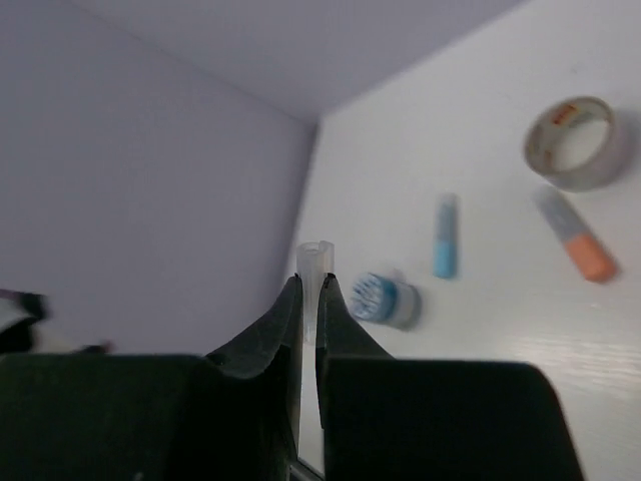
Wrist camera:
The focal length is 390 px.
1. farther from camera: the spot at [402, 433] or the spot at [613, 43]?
spot at [613, 43]
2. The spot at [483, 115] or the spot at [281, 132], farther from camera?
spot at [281, 132]
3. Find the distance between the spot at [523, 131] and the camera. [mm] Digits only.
473
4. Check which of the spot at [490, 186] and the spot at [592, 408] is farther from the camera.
spot at [490, 186]
